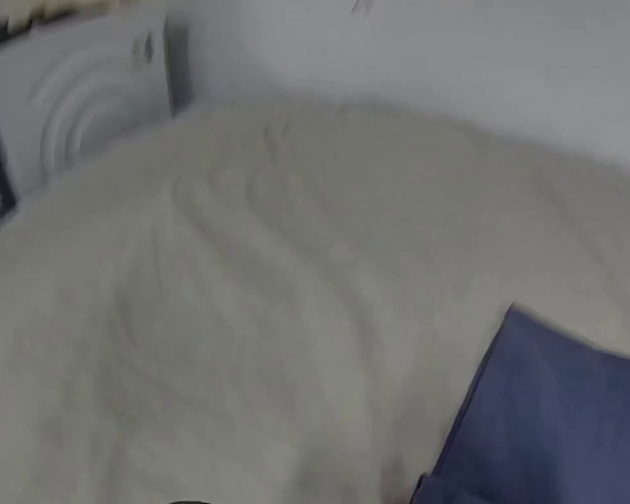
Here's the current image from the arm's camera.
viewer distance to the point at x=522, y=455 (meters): 0.17
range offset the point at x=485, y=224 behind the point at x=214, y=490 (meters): 0.20
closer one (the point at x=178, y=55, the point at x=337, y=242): point at x=337, y=242
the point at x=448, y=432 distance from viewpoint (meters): 0.19
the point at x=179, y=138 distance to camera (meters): 0.68
